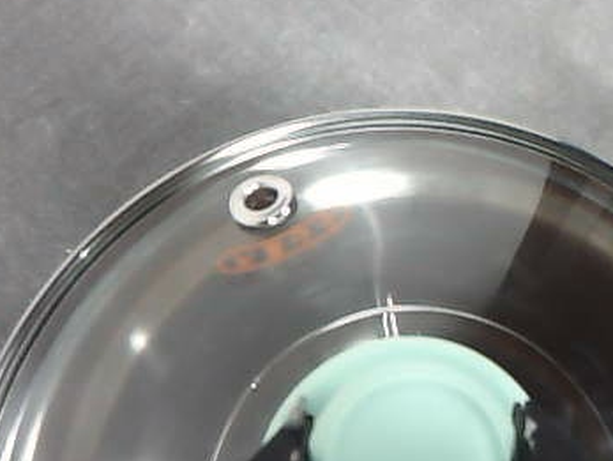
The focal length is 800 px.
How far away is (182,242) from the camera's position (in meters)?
0.181

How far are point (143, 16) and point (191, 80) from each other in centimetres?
4.0

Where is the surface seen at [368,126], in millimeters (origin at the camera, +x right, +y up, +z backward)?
(14, 24, -186)

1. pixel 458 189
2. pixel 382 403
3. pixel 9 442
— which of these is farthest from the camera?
pixel 458 189

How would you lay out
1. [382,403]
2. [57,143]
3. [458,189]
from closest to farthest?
[382,403], [458,189], [57,143]

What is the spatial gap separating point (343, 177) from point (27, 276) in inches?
7.33

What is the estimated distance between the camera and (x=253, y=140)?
0.605 feet

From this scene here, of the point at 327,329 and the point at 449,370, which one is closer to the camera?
the point at 449,370

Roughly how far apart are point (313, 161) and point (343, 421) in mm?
85

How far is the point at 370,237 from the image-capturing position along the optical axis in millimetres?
188

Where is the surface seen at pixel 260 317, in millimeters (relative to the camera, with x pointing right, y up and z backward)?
(-10, -20, -188)

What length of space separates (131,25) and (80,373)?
236 mm

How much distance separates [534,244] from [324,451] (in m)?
0.091

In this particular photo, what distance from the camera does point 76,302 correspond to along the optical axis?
17.4 cm

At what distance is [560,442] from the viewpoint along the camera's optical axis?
4.02 inches

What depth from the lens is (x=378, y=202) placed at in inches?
7.34

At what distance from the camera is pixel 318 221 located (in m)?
0.187

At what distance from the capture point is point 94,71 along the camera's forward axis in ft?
1.194

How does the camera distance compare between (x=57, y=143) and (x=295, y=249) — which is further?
(x=57, y=143)

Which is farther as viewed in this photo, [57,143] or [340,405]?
[57,143]

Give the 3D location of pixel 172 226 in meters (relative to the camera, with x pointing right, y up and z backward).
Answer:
(-0.029, 0.001, -0.181)

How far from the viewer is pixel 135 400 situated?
17.5 cm

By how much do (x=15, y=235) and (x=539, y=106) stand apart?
0.224 meters
